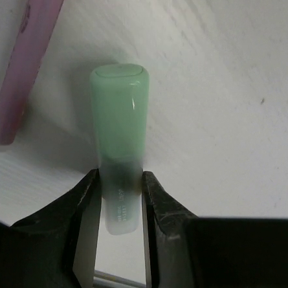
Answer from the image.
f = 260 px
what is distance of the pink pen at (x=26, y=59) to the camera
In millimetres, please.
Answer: 100mm
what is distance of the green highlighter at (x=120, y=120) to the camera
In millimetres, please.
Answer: 110mm
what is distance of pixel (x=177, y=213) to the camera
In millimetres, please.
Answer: 82mm
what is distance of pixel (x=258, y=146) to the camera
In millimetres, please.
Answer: 171mm
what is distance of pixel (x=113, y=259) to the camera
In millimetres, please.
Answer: 223mm
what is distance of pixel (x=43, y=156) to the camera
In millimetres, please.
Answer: 136mm
